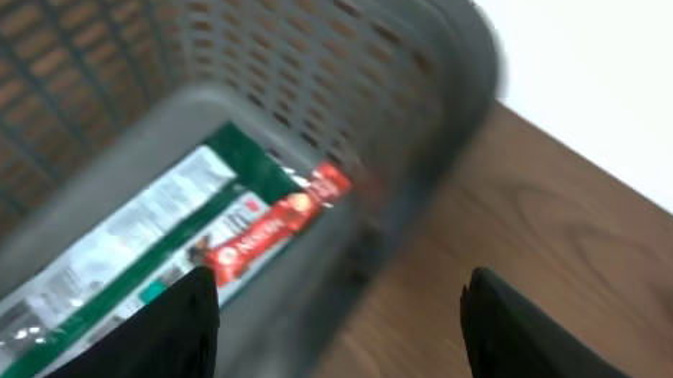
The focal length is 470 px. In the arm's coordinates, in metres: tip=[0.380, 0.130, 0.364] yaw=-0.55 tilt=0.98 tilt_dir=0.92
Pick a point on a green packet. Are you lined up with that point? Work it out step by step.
Green packet: pixel (124, 262)
Going straight down, the gripper lands at: (287, 347)
Error right in the picture ≈ -0.131 m
Error up in the picture ≈ 0.078 m
Picture right, in the arm's axes = (cos(yaw), sin(yaw)) = (cos(-0.55), sin(-0.55)) = (0.853, -0.523)
Picture up, in the arm's axes = (-sin(yaw), cos(yaw)) = (0.523, 0.853)
Move = error right × picture right + error up × picture up = -0.131 × (0.853, -0.523) + 0.078 × (0.523, 0.853) = (-0.071, 0.135) m
Goal = tip + move = (0.380, 0.130) + (-0.071, 0.135) = (0.309, 0.265) m
Length of the move = √((-0.071)² + 0.135²) = 0.153 m
Lined up (within 0.02 m)? 0.153 ≥ 0.02, so no
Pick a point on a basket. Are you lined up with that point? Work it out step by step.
Basket: pixel (134, 6)
Going straight down, the gripper lands at: (287, 347)
Error right in the picture ≈ -0.135 m
Error up in the picture ≈ 0.254 m
Picture right, in the arm's axes = (cos(yaw), sin(yaw)) = (cos(-0.55), sin(-0.55)) = (0.853, -0.523)
Picture up, in the arm's axes = (-sin(yaw), cos(yaw)) = (0.523, 0.853)
Move = error right × picture right + error up × picture up = -0.135 × (0.853, -0.523) + 0.254 × (0.523, 0.853) = (0.018, 0.287) m
Goal = tip + move = (0.380, 0.130) + (0.018, 0.287) = (0.398, 0.417) m
Length of the move = √(0.018² + 0.287²) = 0.288 m
Lined up (within 0.02 m)? 0.288 ≥ 0.02, so no
